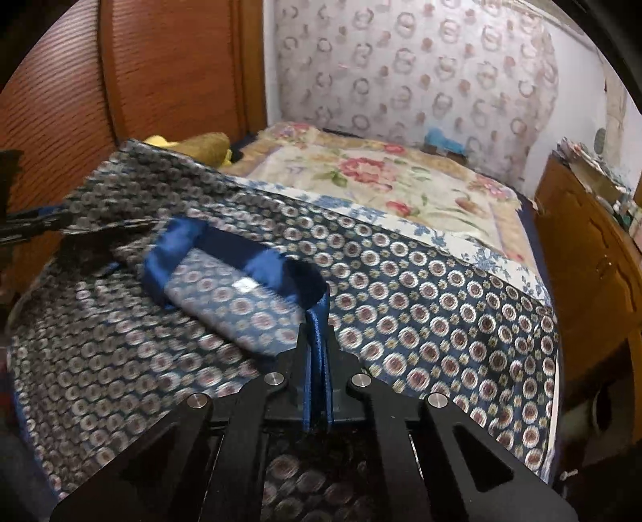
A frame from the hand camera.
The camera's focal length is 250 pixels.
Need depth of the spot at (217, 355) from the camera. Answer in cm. approximately 16.0 cm
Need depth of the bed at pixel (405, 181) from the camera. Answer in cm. approximately 93.3 cm
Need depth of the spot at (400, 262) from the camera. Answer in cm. approximately 21.8 cm
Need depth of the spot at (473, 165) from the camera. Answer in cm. approximately 151.4 cm
